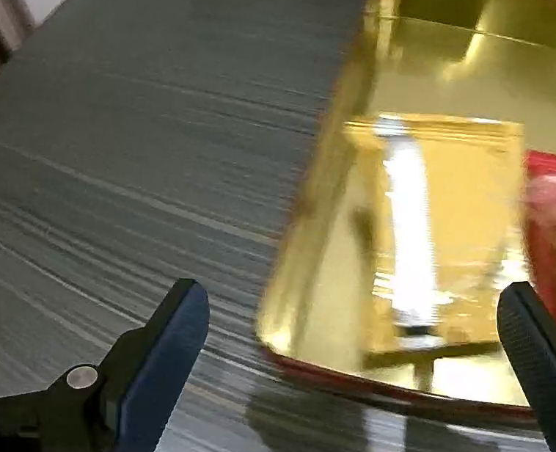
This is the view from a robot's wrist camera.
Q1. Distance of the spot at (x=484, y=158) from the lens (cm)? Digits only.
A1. 17.1

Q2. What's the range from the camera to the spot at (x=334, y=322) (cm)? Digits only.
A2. 19.5

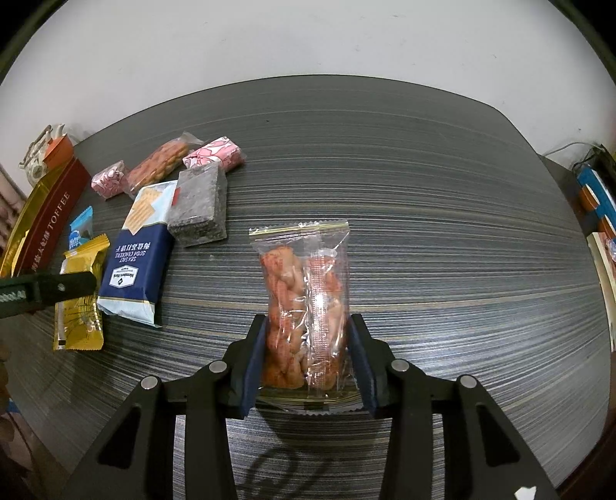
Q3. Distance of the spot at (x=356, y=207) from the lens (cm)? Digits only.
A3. 16.4

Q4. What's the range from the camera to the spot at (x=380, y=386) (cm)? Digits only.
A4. 6.8

